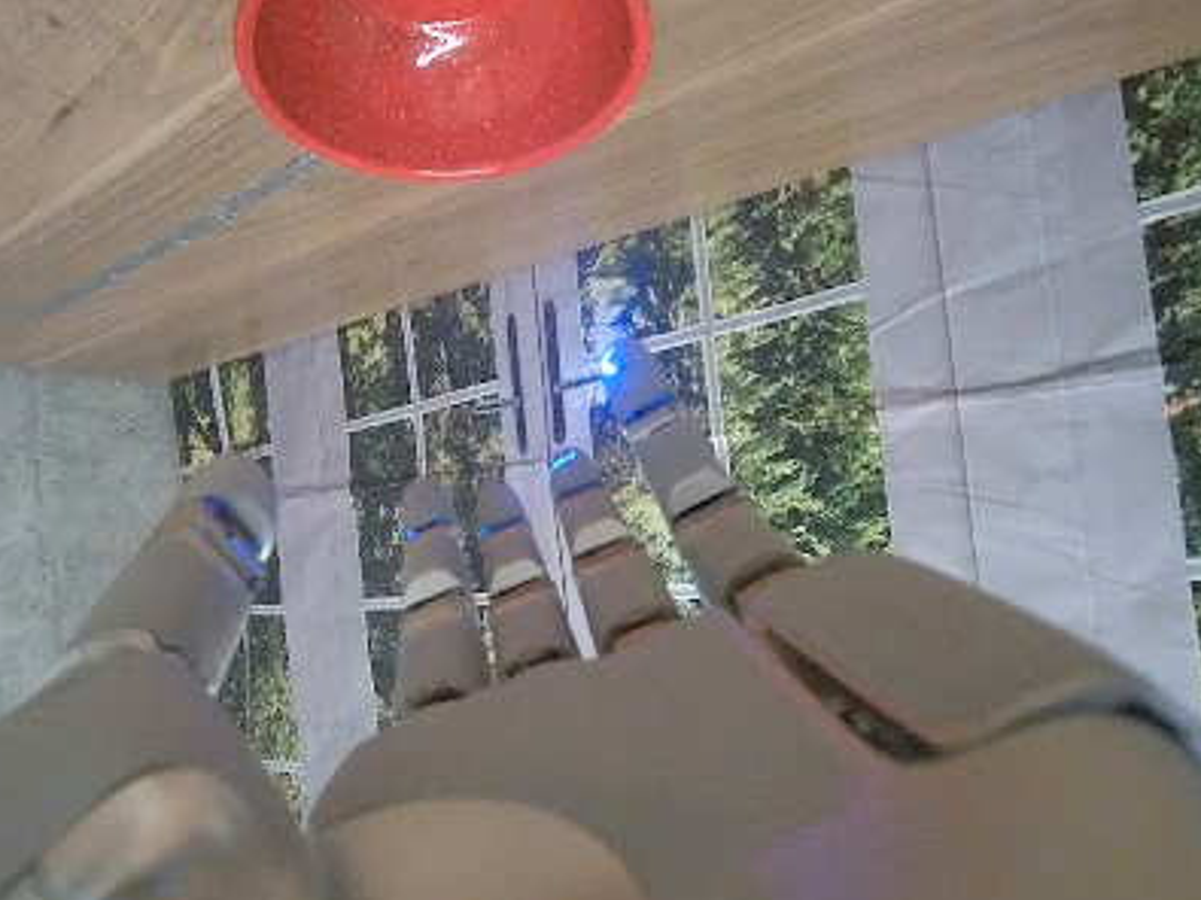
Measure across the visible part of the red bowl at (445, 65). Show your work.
Physical span ≈ 15.7 cm
Opposite edges: (238, 65), (646, 65)
Span in pixels = 646 − 238 = 408 px
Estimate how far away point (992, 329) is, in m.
0.446
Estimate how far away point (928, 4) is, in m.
0.333
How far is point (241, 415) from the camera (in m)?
0.931
